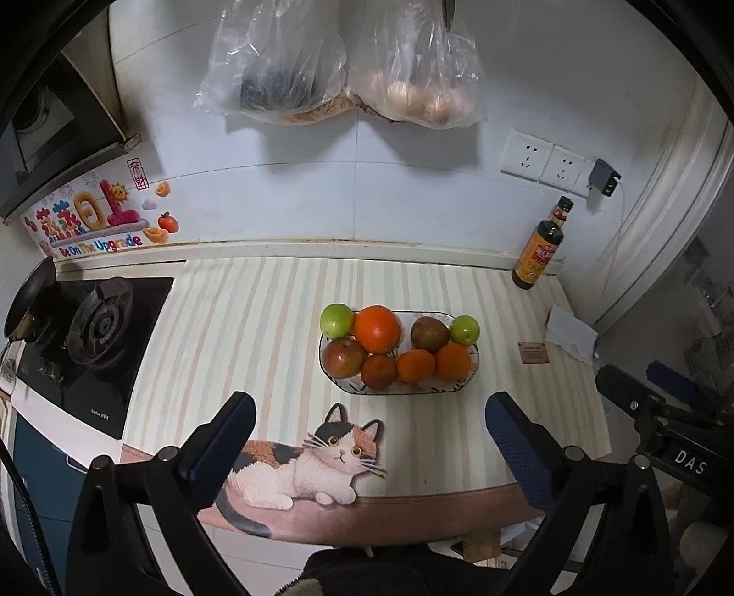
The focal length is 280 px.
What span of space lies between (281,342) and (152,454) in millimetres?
331

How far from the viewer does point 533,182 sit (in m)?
0.435

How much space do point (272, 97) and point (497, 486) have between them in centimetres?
62.4

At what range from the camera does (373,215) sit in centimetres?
52.9

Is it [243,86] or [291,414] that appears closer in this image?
[243,86]

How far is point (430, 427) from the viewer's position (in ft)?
1.354

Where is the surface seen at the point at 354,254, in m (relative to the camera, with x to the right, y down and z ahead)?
(-0.031, -0.123, 0.599)

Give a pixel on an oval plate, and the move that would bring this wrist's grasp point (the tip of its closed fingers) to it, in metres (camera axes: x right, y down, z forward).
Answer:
(403, 390), offset (0.055, 0.090, 0.297)

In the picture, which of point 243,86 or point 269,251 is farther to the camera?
point 269,251

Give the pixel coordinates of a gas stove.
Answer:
(98, 321)

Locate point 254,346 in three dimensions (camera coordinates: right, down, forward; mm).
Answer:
(-206, 63, 475)

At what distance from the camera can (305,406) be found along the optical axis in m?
0.421

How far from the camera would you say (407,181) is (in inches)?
18.26

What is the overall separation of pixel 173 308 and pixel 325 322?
36.6cm

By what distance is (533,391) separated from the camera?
449 millimetres

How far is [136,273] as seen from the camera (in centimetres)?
55.3

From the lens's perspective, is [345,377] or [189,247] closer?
[345,377]

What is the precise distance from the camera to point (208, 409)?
39.9 cm

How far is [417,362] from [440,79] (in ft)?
1.272
